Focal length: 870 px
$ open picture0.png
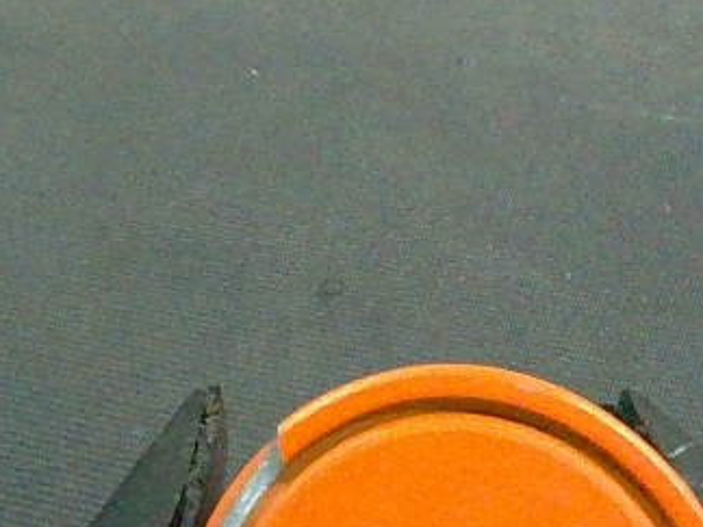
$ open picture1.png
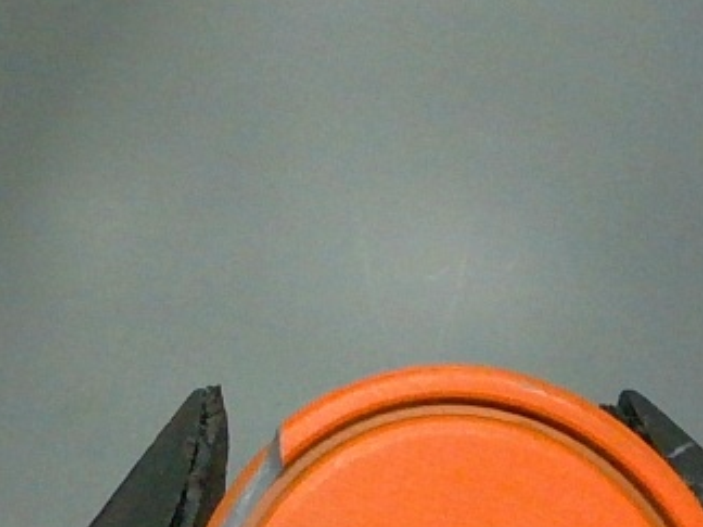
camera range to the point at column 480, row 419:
7.5 centimeters
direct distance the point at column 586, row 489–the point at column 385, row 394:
1.8 centimeters
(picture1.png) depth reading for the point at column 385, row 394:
7.5 centimeters
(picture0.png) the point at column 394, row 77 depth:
36.7 centimeters
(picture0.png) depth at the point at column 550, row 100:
36.1 centimeters
